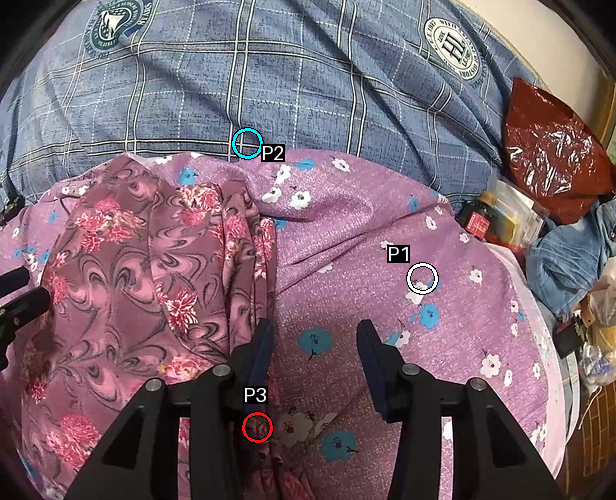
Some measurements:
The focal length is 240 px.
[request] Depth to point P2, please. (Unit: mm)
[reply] 267mm
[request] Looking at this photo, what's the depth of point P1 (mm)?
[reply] 221mm
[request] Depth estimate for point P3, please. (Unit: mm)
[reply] 93mm
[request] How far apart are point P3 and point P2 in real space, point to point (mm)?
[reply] 296mm
